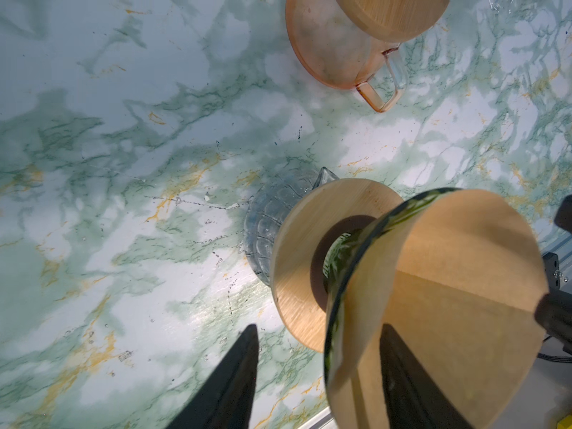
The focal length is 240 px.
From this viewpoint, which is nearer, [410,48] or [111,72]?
[111,72]

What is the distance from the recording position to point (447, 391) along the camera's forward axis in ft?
0.339

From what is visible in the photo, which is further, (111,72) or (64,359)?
(64,359)

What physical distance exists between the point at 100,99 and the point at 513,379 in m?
0.288

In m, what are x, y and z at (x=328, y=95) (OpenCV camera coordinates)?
(0.043, -0.111, 0.230)

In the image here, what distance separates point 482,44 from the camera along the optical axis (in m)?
0.267

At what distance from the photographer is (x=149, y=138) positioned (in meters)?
0.202

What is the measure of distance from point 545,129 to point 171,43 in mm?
513

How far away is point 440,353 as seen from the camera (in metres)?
0.112

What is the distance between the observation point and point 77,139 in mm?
193

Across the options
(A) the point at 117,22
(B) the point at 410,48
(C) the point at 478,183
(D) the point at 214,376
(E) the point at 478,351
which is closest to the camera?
(D) the point at 214,376

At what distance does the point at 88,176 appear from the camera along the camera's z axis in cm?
19.8

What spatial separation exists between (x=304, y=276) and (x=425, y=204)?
0.080 metres

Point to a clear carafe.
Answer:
[261,230]

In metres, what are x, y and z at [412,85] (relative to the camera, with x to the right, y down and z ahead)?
(0.146, -0.138, 0.251)

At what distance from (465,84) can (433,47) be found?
65mm

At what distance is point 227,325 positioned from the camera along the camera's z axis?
24.1 cm

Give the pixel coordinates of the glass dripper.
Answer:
(339, 252)

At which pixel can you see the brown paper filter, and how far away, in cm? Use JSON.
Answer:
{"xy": [461, 278], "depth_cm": 11.1}

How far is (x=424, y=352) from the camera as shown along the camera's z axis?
11.6 cm
